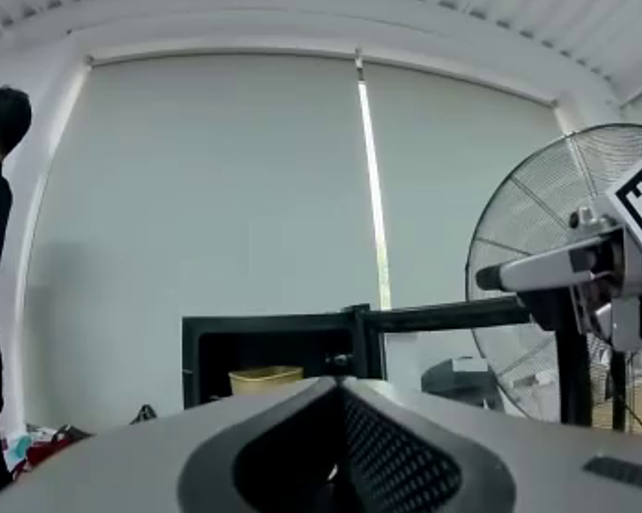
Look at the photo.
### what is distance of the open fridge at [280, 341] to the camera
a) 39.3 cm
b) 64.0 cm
b)

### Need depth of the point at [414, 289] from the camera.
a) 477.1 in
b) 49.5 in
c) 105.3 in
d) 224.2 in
b)

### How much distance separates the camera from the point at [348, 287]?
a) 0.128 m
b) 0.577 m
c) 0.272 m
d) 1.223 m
d)

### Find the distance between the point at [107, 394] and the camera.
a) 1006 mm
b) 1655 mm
a)

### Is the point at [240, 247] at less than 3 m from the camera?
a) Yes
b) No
a)

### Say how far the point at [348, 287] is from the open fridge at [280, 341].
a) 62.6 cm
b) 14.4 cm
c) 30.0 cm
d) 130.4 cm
a)

